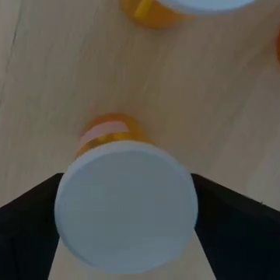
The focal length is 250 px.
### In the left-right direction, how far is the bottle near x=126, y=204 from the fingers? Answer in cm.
left 0.4

